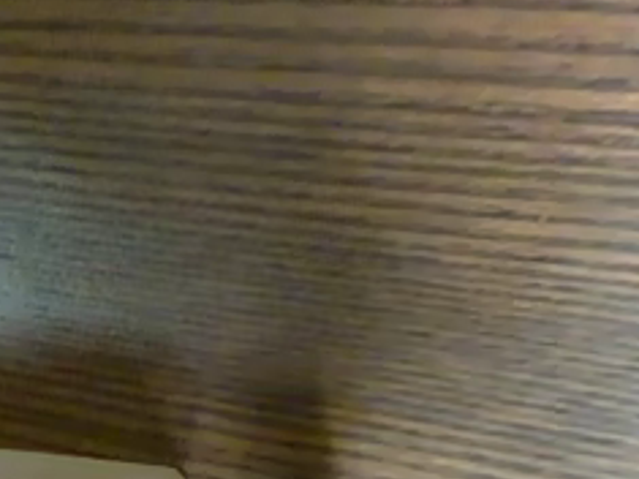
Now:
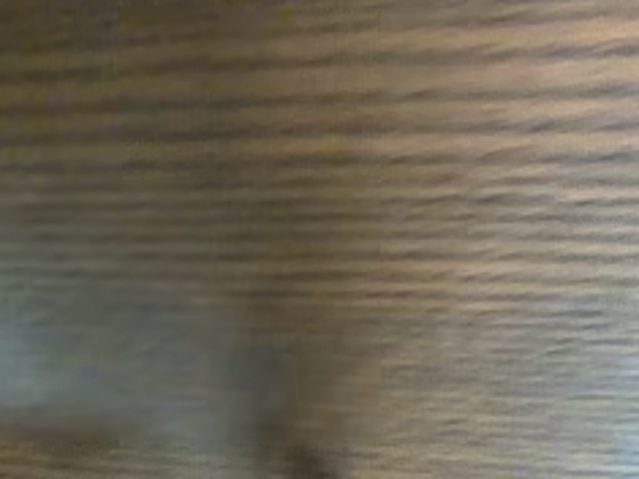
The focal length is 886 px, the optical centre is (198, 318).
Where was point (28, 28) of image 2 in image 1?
out of view
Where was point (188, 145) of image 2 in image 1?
[471, 89]
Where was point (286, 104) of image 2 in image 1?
[594, 54]
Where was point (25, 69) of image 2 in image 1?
out of view
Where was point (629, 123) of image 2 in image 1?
out of view
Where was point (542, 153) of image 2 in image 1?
out of view
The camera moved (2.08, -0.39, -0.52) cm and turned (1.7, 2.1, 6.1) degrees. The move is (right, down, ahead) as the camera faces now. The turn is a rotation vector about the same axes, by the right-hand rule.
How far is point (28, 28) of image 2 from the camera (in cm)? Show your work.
Match in image 1: out of view, so can't triangulate
Depth ≈ 8.8 cm
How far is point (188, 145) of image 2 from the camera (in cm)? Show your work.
Match in image 1: (471, 89)
Lens distortion: small
With the camera's turn undone = (471, 89) rotated by (-1.7, -2.1, -6.1) degrees = (410, 93)
Shift in x = 410 − 188 = 222 px
Pixels from centre = 410 − 198 = 212 px
Depth = (focal length × move right − pixels from centre × move ahead) ÷ shift = (886 × 2.08 − 212 × (-0.52)) ÷ 222 = (1842.88 − (-110.24)) ÷ 222 = 1953.12 ÷ 222 = 8.8 cm
